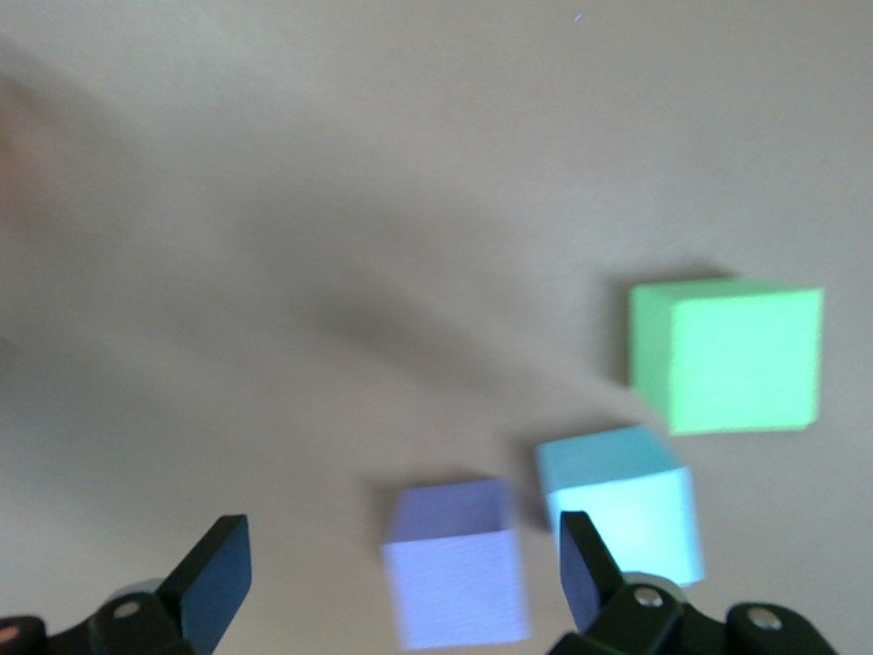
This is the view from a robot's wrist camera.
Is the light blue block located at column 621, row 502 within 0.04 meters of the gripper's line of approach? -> No
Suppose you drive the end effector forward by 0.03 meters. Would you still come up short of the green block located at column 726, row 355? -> Yes
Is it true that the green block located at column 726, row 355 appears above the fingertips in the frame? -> Yes
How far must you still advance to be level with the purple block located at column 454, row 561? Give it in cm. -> About 8.8 centimeters
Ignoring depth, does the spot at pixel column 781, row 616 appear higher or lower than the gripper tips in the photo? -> Lower
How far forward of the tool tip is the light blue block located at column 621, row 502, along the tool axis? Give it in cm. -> About 8.1 centimeters
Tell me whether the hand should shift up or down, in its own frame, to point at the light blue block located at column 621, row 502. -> Down
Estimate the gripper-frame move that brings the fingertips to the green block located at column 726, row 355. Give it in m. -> 0.136 meters to the right, 0.041 meters up, 0.068 meters forward
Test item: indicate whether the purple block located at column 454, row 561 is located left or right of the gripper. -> Right
